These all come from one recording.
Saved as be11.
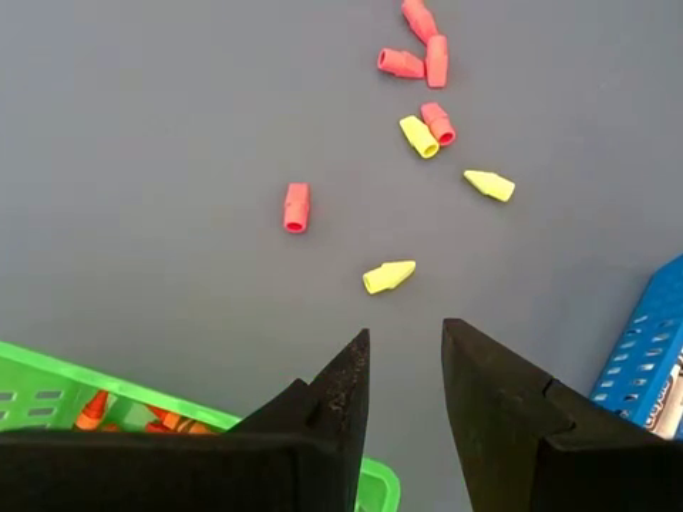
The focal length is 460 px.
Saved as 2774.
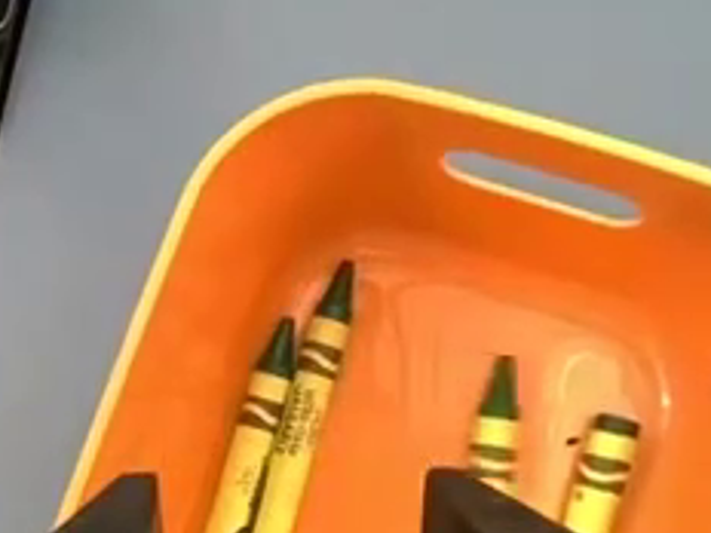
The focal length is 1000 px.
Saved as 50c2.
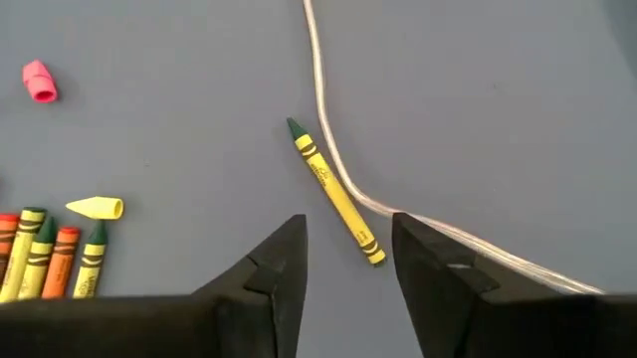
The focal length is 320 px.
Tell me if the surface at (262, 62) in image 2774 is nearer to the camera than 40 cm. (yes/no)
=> yes
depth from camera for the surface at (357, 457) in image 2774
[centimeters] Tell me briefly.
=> Roughly 20.3 cm from the viewpoint.
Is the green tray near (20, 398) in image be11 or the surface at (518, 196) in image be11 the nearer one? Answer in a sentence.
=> The green tray near (20, 398) in image be11 is in front.
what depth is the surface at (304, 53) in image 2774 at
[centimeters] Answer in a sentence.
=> It's roughly 22.9 cm from the lens.
